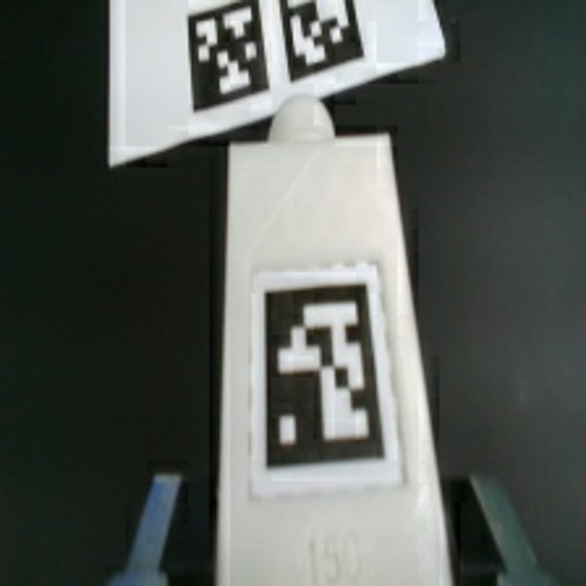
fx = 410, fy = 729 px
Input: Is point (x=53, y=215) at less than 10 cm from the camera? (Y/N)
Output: N
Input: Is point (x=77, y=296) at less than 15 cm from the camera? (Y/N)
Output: N
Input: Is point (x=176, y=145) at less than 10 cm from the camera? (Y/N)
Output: N
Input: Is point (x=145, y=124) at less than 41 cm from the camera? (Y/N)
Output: Y
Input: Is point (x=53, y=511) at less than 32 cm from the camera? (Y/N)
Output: Y
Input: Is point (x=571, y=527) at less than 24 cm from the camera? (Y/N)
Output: Y
